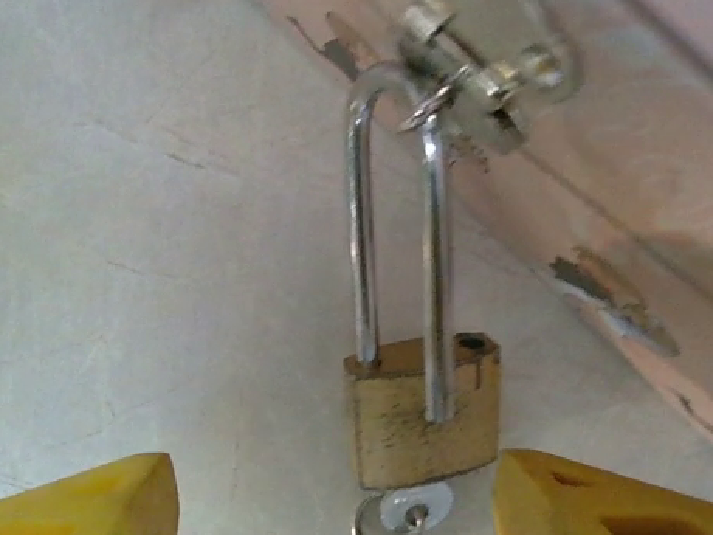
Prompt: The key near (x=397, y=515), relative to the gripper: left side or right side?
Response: Going by the photo, right.

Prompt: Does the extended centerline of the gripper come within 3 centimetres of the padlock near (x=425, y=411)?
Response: Yes.

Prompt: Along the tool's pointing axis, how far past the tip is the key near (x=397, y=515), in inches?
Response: Something like 0.9 inches.

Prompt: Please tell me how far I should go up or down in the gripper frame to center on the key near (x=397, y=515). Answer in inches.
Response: You'd move 1.3 inches down.

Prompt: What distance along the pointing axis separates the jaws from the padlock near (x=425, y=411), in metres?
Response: Approximately 0.021 metres.

